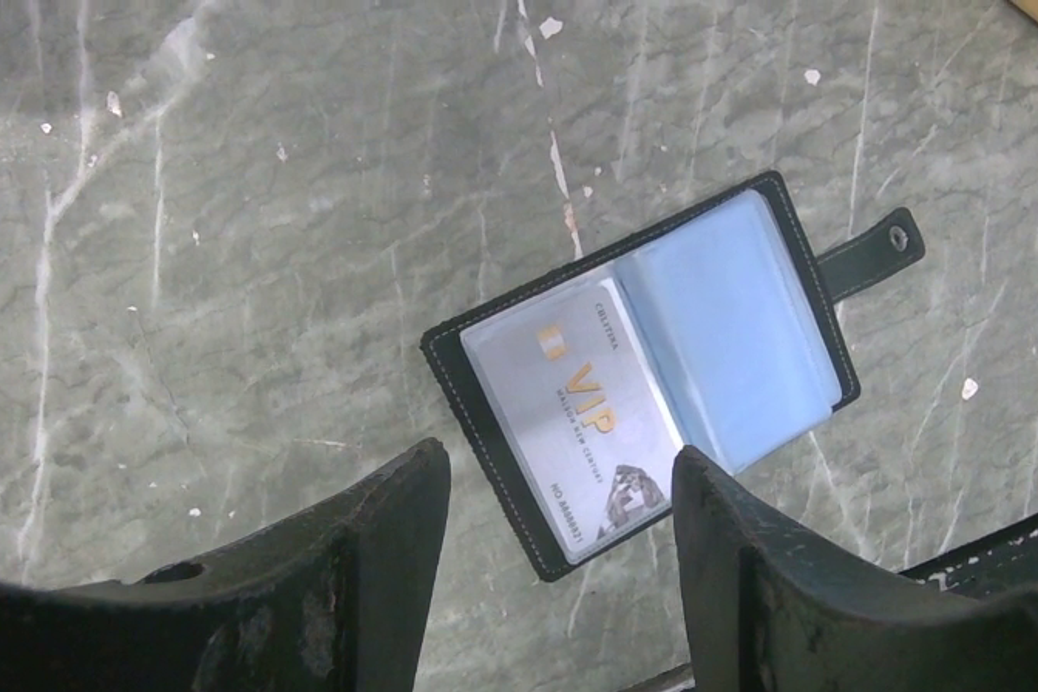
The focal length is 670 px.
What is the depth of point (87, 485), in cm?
20.8
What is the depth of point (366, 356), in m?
0.230
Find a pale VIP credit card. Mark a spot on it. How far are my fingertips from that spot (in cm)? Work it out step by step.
Where the fingertips would meet: at (559, 453), depth ≈ 14.9 cm
Pale VIP credit card: at (558, 362), depth ≈ 24.2 cm
Ahead = object depth - fingertip depth = 24.2 - 14.9 = 9.3 cm
Right of the fingertips ≈ -0.4 cm
Down from the fingertips ≈ -2.2 cm
Total distance = sqrt(ahead^2 + right^2 + down^2) = sqrt(9.3^2 + (-0.4)^2 + (-2.2)^2) = 9.6 cm
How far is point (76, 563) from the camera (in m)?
0.208
